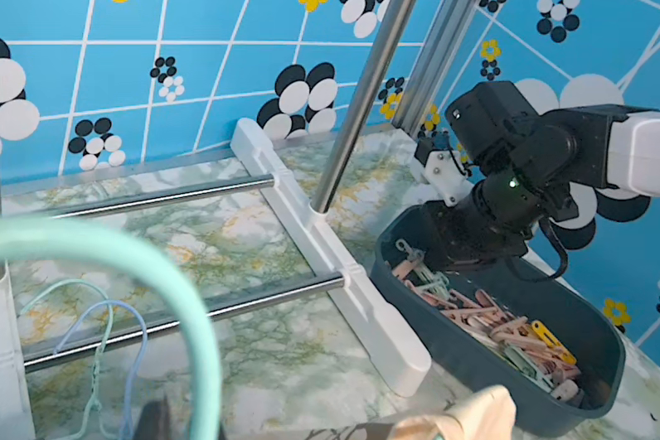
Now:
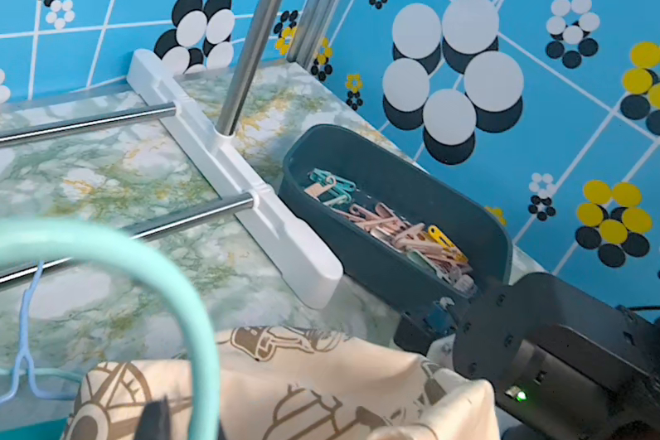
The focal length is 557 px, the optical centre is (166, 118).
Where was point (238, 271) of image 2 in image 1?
[326, 349]
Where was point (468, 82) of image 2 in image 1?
hidden
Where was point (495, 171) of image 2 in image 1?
[618, 263]
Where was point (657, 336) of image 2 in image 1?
moved
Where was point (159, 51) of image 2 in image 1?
[261, 120]
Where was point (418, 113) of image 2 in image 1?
hidden
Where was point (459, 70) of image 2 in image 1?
hidden
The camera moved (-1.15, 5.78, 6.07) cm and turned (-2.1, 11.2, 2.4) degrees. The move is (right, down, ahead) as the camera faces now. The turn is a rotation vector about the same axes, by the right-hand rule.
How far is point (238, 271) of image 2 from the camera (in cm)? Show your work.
In image 1: (326, 349)
Lens distortion: small, but non-square pixels can throw off triangulation
Estimated depth ≈ 57.0 cm
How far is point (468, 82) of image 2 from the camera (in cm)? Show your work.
In image 1: hidden, so can't triangulate
Estimated depth ≈ 80.3 cm
